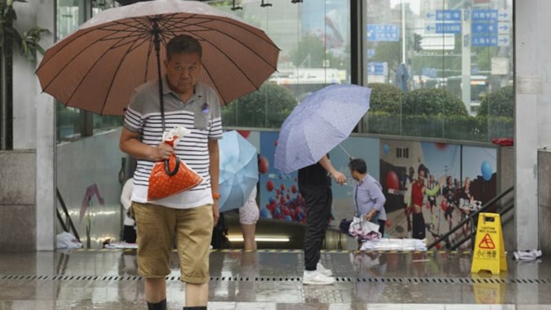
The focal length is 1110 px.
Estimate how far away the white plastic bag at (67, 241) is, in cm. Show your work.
Edge pixels: (56, 243), (81, 243)
Physical size ≈ 25.2 cm
Size in pixels = 81 − 56 = 25 px
Depth = focal length × physical size ÷ size in pixels = 1110 × 25.2 ÷ 25 = 1118.9 cm
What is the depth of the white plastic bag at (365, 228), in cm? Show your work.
Edge pixels: (349, 224), (381, 236)
Physical size ≈ 37.7 cm
Size in pixels = √((381 − 349)² + (236 − 224)²) = 34 px
Depth = focal length × physical size ÷ size in pixels = 1110 × 37.7 ÷ 34 = 1230.8 cm
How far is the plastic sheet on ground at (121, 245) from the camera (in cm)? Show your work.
Edge pixels: (104, 245), (137, 245)
Physical size ≈ 34.4 cm
Size in pixels = 137 − 104 = 33 px
Depth = focal length × physical size ÷ size in pixels = 1110 × 34.4 ÷ 33 = 1157.1 cm
